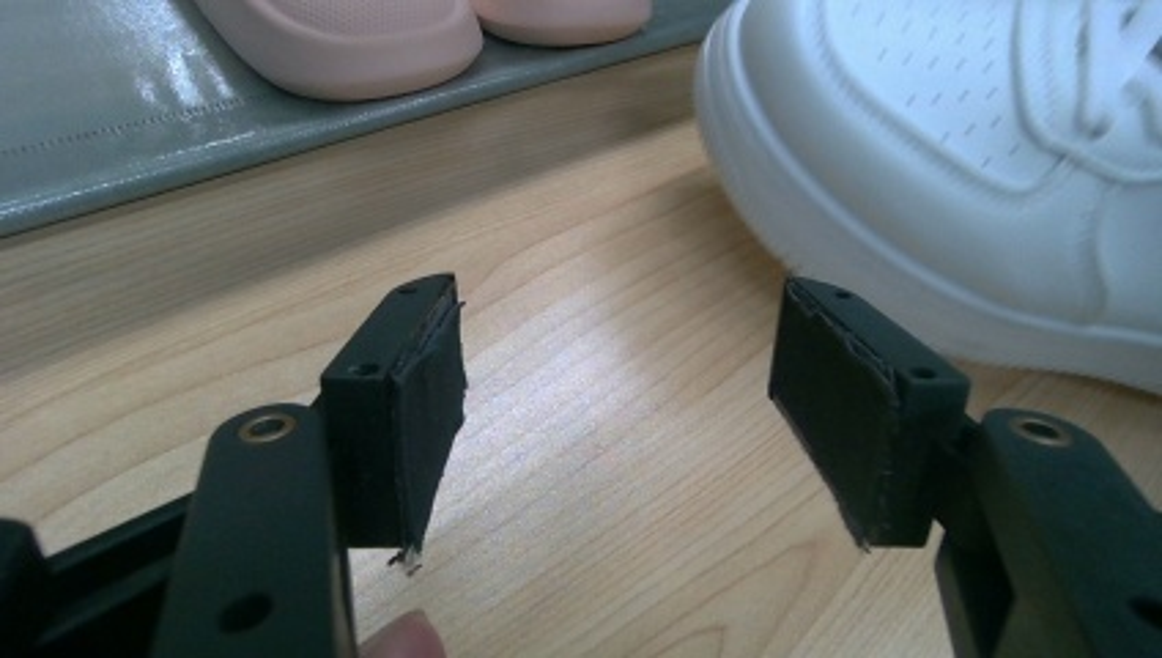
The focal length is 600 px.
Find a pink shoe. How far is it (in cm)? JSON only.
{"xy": [335, 47], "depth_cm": 19.1}
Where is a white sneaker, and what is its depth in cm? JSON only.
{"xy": [933, 130], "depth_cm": 17.2}
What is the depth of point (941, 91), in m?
0.173
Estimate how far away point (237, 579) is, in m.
0.053
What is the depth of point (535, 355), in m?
0.186
